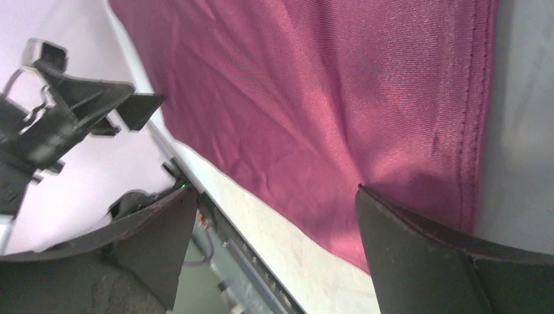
<question>If I wanted my jaws lined up with the fabric at <326, 91>, how far would I slide sideways?
Options: 2.5 centimeters to the left | 2.5 centimeters to the right</question>
<answer>2.5 centimeters to the right</answer>
<question>Range to the fabric at <326, 91>?
Options: 7.7 centimeters | 13.8 centimeters</question>
<answer>13.8 centimeters</answer>
